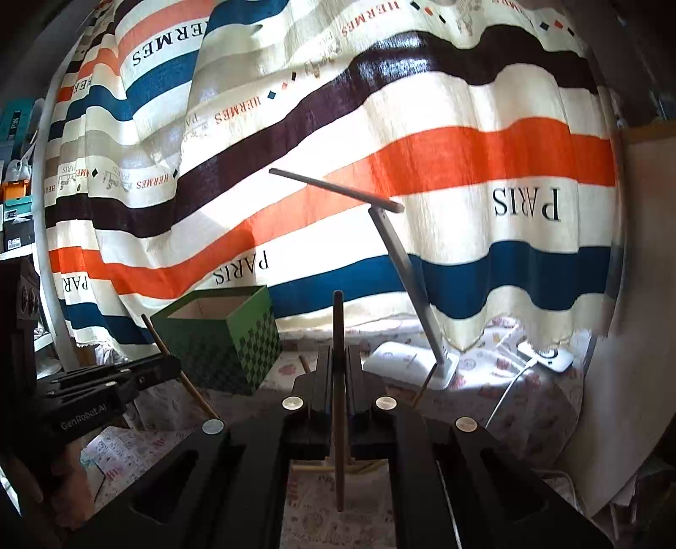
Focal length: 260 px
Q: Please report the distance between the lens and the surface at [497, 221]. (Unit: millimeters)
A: Approximately 278 mm.
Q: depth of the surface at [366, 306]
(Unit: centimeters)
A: Approximately 42.5 cm.
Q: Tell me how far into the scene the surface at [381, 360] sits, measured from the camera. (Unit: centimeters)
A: Approximately 37.1 cm.
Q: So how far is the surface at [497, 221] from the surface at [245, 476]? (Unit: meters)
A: Approximately 0.345 m.
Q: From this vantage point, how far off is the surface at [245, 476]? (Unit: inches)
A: Approximately 1.8 in.
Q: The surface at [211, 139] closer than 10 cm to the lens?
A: No.
